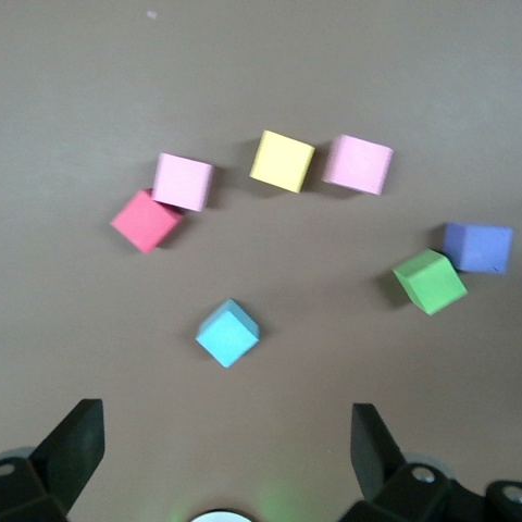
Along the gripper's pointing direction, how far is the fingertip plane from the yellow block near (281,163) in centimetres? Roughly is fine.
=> roughly 38 cm
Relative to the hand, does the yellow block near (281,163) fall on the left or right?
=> right
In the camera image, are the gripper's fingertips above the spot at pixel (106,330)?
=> no
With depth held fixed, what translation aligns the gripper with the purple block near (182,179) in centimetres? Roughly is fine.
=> left 8 cm, up 14 cm
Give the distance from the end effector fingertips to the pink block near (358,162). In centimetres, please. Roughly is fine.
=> roughly 44 cm
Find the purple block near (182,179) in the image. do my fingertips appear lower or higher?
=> lower
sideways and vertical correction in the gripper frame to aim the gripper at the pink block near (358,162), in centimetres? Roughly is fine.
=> right 14 cm, up 16 cm
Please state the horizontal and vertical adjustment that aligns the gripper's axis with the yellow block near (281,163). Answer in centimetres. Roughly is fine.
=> right 4 cm, up 16 cm
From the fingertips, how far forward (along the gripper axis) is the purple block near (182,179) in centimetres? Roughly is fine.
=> roughly 38 cm
